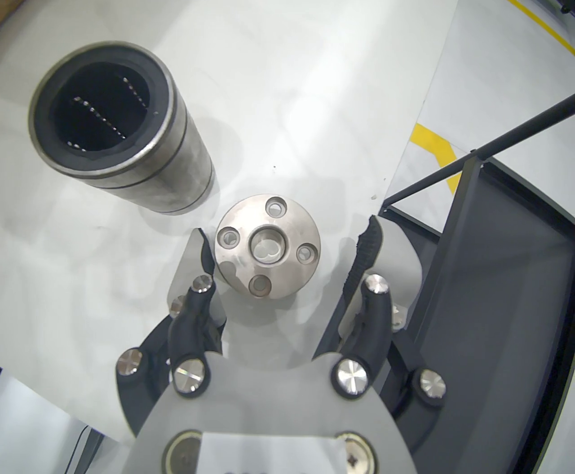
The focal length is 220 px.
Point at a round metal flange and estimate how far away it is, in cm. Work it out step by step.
Pixel: (267, 247)
Edges: (216, 234), (318, 258)
Span in pixels = √((318 − 216)² + (258 − 234)²) = 105 px
Actual span ≈ 5.4 cm
Depth = focal length × actual span / span in pixels = 220 × 5.4 / 105 = 11.3 cm
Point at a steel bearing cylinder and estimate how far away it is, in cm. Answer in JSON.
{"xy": [121, 130], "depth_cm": 10.1}
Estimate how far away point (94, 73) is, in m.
0.073
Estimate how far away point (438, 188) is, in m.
0.874
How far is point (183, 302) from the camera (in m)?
0.085
